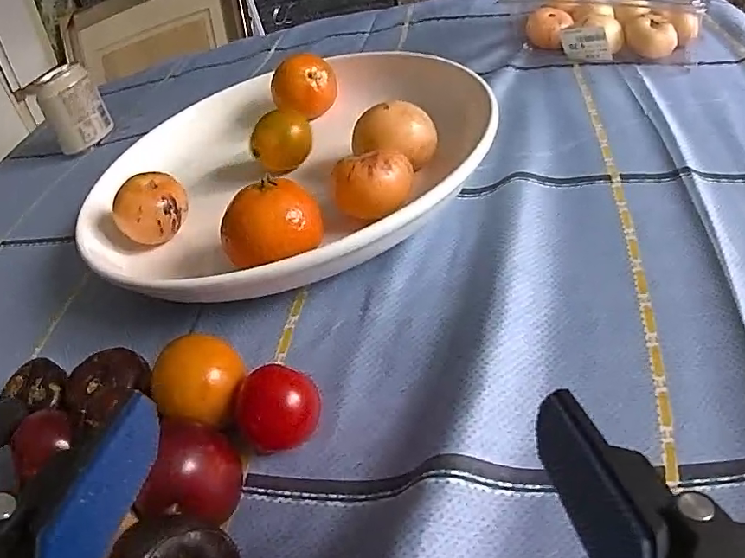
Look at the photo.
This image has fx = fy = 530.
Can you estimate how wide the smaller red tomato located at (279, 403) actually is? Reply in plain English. The smaller red tomato located at (279, 403): about 1.2 inches.
